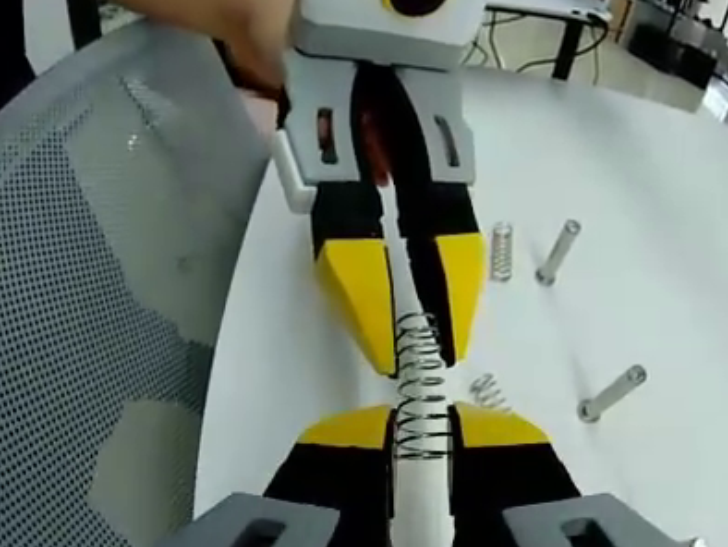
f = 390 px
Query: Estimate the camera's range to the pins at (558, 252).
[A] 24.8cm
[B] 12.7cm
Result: A
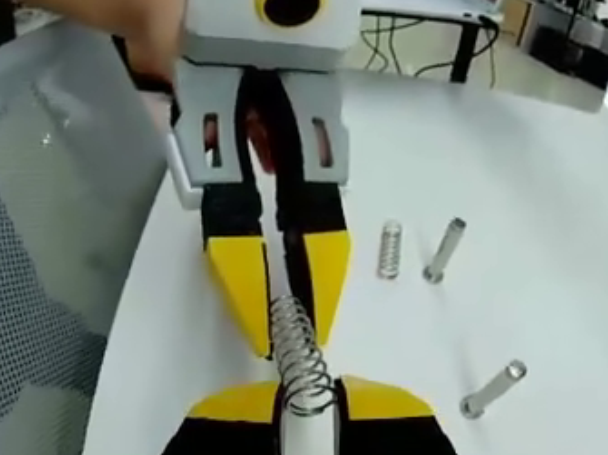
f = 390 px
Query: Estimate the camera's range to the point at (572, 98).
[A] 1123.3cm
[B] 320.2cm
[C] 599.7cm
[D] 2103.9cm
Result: B
